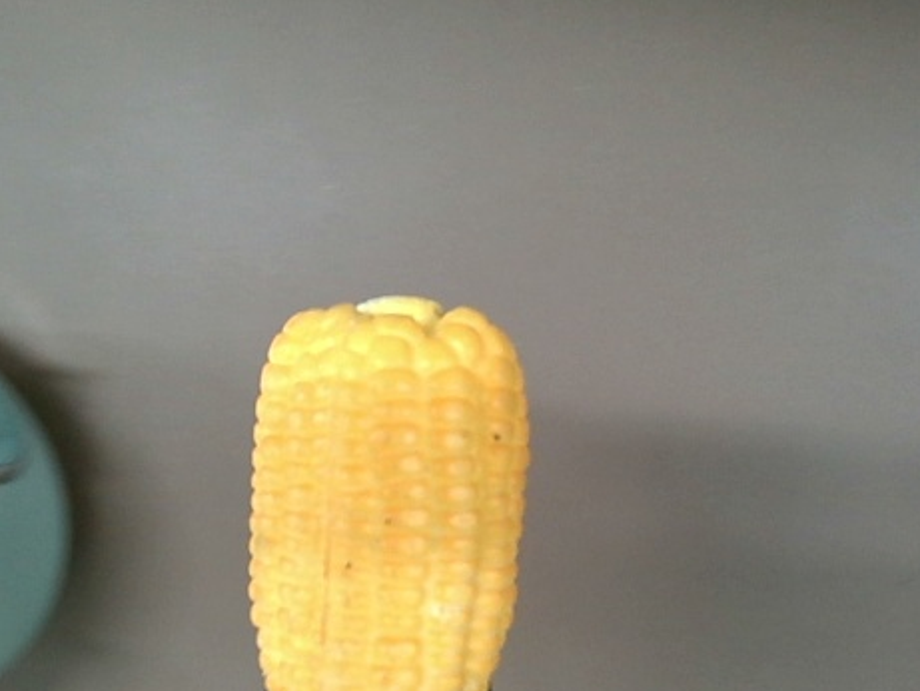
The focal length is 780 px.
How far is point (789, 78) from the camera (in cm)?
42.0
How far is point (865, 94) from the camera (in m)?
0.420
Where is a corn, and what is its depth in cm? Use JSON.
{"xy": [394, 410], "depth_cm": 12.5}
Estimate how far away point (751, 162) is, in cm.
42.9
